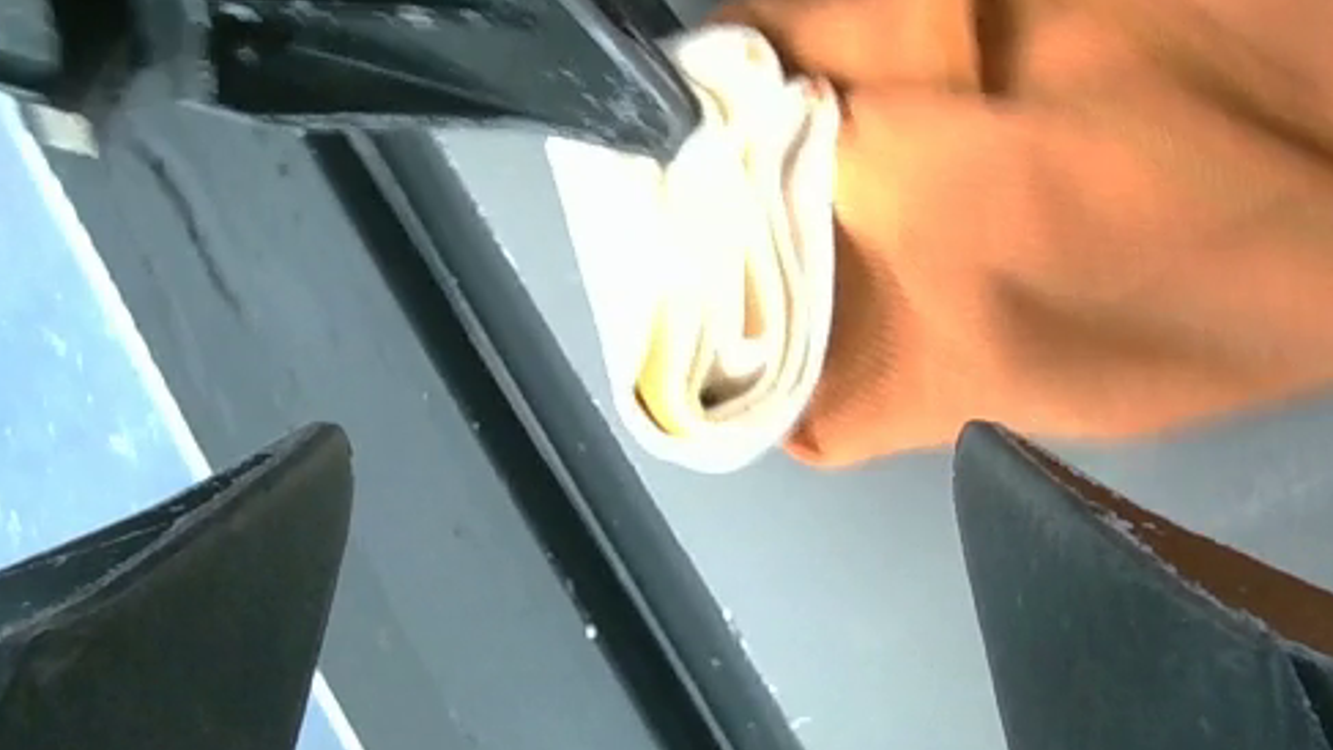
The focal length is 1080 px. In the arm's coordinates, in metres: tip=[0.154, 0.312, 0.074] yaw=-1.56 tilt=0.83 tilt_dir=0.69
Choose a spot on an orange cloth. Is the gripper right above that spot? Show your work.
Orange cloth: at (1200, 86)
Going straight down, the gripper lands at: (772, 377)
Gap right in the picture ≈ 0.057 m
Gap up in the picture ≈ 0.049 m
Picture right, in the arm's axes = (cos(yaw), sin(yaw)) = (cos(-1.56), sin(-1.56)) = (0.011, -1.000)
Picture up, in the arm's axes = (-sin(yaw), cos(yaw)) = (1.000, 0.011)
Move = gap right * picture right + gap up * picture up = 0.057 * (0.011, -1.000) + 0.049 * (1.000, 0.011) = (0.050, -0.056) m
Goal = tip + move = (0.154, 0.312) + (0.050, -0.056) = (0.204, 0.256) m
Distance to move = sqrt(0.050^2 + (-0.056)^2) = 0.075 m
Lined up (within 0.02 m)? 0.075 >= 0.02, so no
